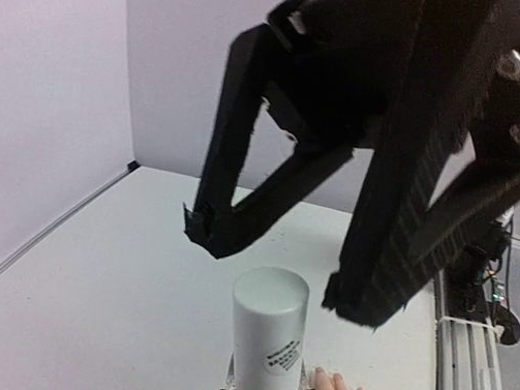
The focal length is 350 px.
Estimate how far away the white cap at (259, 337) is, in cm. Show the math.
True span ≈ 1.4 cm
Endpoints: (234, 337), (303, 337)
Apparent span = 303 − 234 = 69 px
Distance = focal length × true span ÷ apparent span = 350 × 1.4 ÷ 69 = 7.1 cm
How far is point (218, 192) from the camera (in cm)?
10.6
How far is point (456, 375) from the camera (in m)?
0.398
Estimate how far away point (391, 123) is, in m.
0.061
